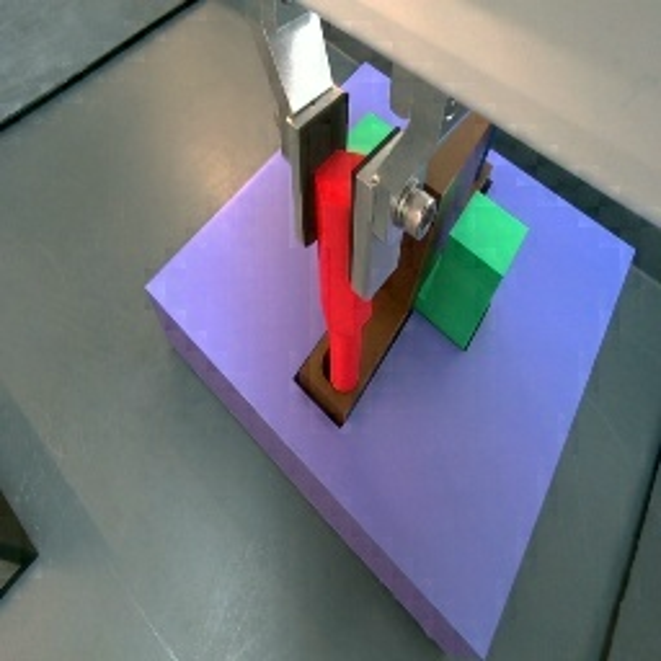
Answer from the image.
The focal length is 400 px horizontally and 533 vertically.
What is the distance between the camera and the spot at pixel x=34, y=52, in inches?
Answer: Roughly 14.4 inches.
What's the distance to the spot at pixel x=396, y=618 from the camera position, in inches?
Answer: Roughly 9.0 inches.
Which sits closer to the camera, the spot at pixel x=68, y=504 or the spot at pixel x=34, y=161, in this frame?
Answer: The spot at pixel x=68, y=504.
